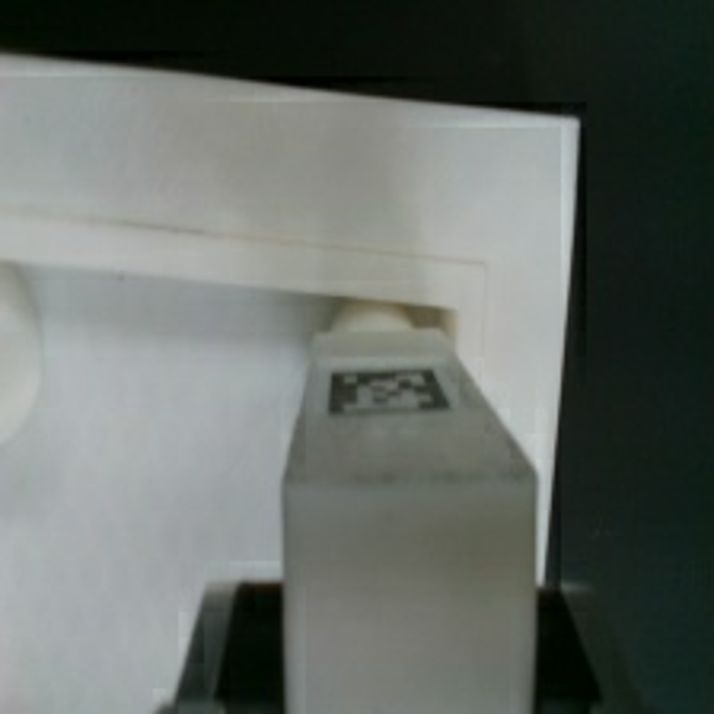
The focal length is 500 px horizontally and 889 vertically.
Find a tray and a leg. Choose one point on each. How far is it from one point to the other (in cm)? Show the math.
Tray: pixel (192, 304), depth ≈ 15.0 cm
Leg: pixel (400, 495), depth ≈ 6.1 cm
Difference across the image ≈ 5.8 cm
Depth difference = 15.0 − 6.1 = 8.9 cm
Straight-line distance = √(difference across the image² + depth difference²) = √(5.8² + 8.9²) = 10.6 cm
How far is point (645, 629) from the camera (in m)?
0.169
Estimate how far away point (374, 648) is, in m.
0.063
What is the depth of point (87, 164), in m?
0.117
